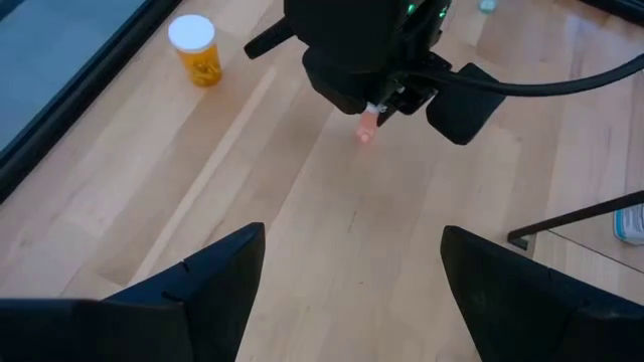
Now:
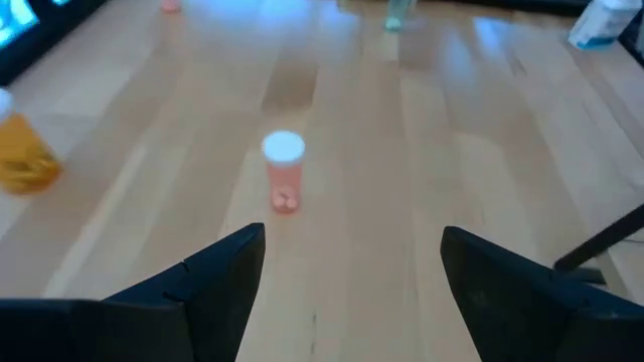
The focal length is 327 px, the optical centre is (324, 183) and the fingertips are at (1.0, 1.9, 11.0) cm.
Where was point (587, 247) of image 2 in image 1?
[537, 226]
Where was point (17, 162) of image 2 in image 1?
[205, 68]
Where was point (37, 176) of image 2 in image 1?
[210, 78]
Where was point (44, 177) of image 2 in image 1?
[213, 79]
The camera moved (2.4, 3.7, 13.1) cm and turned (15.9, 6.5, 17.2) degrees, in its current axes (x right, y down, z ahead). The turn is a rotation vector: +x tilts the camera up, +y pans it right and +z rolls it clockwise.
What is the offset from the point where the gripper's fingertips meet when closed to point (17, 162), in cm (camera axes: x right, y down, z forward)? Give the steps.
In image 1: (205, 68)
Lens distortion: small
With the camera's turn undone = (205, 68) rotated by (-15.9, -6.5, -17.2) degrees = (151, 204)
Shift in x = 151 - 17 = 134 px
Pixels from centre = 151 - 324 = -173 px
Depth = (focal length * move right - pixels from centre * move ahead) / shift = (327 * 2.4 - (-173) * 13.1) / 134 = (784.8 - (-2266.3)) / 134 = 3051.1 / 134 = 22.8 cm
Right of the camera ≈ -21.7 cm
Down from the camera ≈ -1.5 cm
From the fingertips = (right, down, depth) - fingertips = (-21.7, -1.5, 22.8) - (1.0, 1.9, 11.0) = (-22.7, -3.4, 11.8) cm
Is that point where the fingertips would close? no
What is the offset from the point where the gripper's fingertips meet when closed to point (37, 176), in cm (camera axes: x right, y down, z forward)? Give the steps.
In image 1: (210, 78)
Lens distortion: small
With the camera's turn undone = (210, 78) rotated by (-15.9, -6.5, -17.2) degrees = (158, 212)
Shift in x = 158 - 37 = 121 px
Pixels from centre = 158 - 324 = -166 px
Depth = (focal length * move right - pixels from centre * move ahead) / shift = (327 * 2.4 - (-166) * 13.1) / 121 = (784.8 - (-2174.6)) / 121 = 2959.4 / 121 = 24.5 cm
Right of the camera ≈ -21.9 cm
Down from the camera ≈ -0.6 cm
From the fingertips = (right, down, depth) - fingertips = (-21.9, -0.6, 24.5) - (1.0, 1.9, 11.0) = (-22.9, -2.5, 13.5) cm
Is that point where the fingertips would close? no
